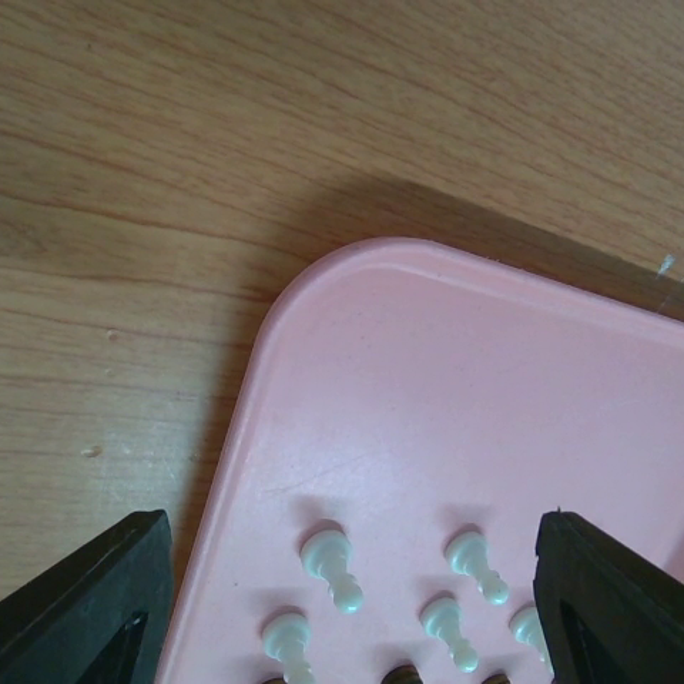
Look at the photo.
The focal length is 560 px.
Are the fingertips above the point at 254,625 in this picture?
yes
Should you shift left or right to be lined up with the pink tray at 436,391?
right
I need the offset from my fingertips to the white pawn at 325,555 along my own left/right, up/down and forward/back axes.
left 0.01 metres, down 0.05 metres, forward 0.05 metres
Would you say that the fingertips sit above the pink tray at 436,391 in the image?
no
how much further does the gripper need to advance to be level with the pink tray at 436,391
approximately 0.07 metres
